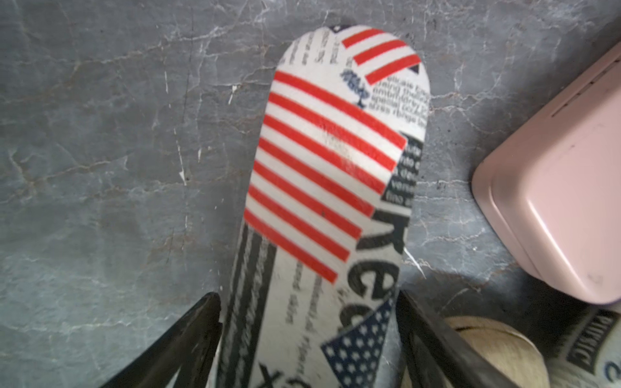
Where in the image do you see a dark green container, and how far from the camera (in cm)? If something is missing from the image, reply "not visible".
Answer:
not visible
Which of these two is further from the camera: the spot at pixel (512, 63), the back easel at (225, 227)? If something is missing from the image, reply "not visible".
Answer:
not visible
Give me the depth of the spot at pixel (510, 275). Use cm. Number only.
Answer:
11.7
